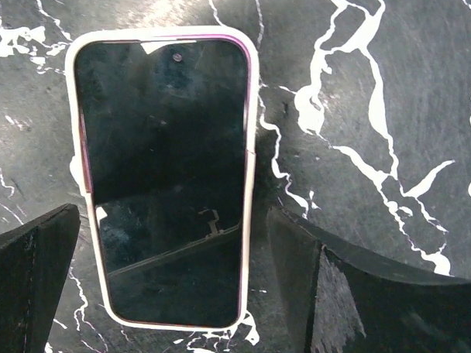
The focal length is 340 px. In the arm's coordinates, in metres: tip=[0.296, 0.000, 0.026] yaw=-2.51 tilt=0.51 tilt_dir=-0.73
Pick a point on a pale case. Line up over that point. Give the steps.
Pale case: pixel (166, 138)
Going straight down, the gripper lands at: (172, 208)
Error right in the picture ≈ -0.002 m
Error up in the picture ≈ 0.033 m
Picture right, in the arm's axes = (cos(yaw), sin(yaw)) = (cos(-2.51), sin(-2.51)) = (-0.807, -0.590)
Picture up, in the arm's axes = (-sin(yaw), cos(yaw)) = (0.590, -0.807)
Move = error right × picture right + error up × picture up = -0.002 × (-0.807, -0.590) + 0.033 × (0.590, -0.807) = (0.021, -0.025) m
New position = tip + move = (0.296, 0.000) + (0.021, -0.025) = (0.317, -0.025) m
Distance to move = √(0.021² + (-0.025)²) = 0.033 m
Lined up before the move (within 0.02 m)? 0.033 ≥ 0.02, so no
